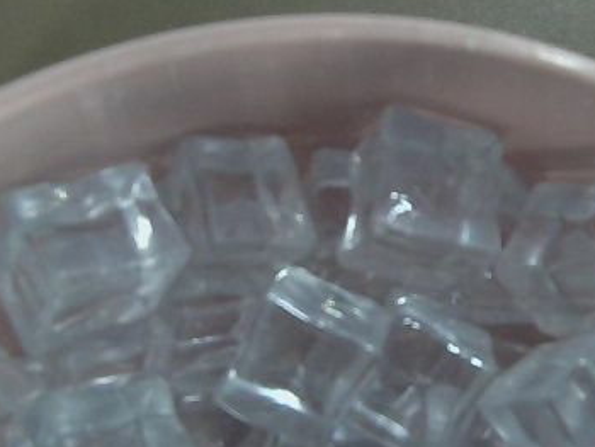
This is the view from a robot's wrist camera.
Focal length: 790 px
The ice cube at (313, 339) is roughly 2 centimeters across.
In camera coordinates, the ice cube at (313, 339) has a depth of 14 centimeters.
